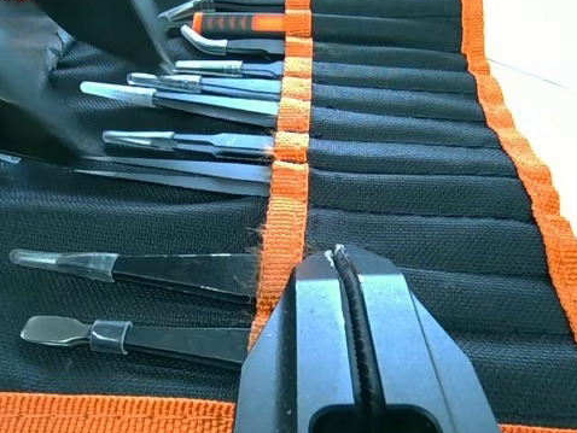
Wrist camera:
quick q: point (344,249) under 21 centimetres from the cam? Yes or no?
yes
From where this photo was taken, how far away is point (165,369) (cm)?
Roughly 9.6 centimetres from the viewpoint.
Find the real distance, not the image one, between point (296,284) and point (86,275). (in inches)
Looks like 2.2 inches.
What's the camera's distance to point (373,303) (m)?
It's roughly 0.070 metres from the lens.
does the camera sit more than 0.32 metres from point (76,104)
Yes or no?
no
